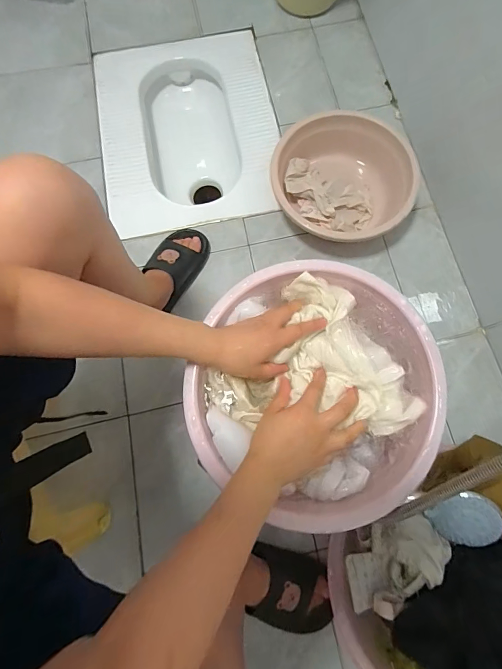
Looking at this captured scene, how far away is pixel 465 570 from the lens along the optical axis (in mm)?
560

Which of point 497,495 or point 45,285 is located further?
point 497,495

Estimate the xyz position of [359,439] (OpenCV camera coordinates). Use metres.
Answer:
(0.141, 0.128, 0.479)

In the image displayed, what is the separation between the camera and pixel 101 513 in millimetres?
731

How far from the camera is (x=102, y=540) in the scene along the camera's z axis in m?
0.727

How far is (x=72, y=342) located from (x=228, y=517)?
213 millimetres

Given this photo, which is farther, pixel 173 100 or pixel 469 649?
pixel 173 100

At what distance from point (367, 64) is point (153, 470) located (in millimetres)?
1081

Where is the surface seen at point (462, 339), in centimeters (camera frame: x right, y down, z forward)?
(45.1, 0.4, 74.9)

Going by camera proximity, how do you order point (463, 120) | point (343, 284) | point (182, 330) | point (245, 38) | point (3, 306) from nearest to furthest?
point (3, 306)
point (182, 330)
point (343, 284)
point (463, 120)
point (245, 38)

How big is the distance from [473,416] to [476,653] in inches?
14.25

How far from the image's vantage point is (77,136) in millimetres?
918

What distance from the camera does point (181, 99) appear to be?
1.007 meters

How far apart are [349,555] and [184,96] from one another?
3.812ft

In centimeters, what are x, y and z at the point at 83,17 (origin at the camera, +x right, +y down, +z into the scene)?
(-47.5, -90.9, 95.9)

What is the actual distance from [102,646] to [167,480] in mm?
474

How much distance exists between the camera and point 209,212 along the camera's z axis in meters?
0.834

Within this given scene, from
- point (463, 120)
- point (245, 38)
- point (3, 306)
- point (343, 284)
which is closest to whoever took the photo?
point (3, 306)

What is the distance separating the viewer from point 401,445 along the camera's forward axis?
477mm

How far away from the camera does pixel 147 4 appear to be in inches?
37.57

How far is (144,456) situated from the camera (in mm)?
768

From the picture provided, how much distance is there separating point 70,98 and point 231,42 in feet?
1.530

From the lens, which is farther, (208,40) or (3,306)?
(208,40)
